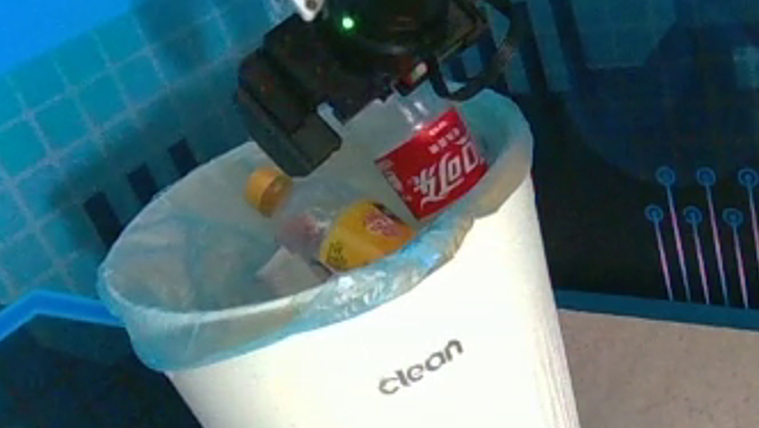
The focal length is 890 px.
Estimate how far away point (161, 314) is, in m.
0.45
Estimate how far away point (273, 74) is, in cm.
45.0
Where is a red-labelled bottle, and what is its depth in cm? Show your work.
Position in the image: (419, 136)
Endpoints: (382, 173), (465, 120)
Size in pixels = √((465 − 382)² + (173 − 120)²) = 98 px
Real size ≈ 5.8 cm
Depth = focal length × real size ÷ size in pixels = 890 × 5.8 ÷ 98 = 52.7 cm
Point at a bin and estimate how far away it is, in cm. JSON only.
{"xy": [394, 419], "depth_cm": 47.3}
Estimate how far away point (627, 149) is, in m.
0.79
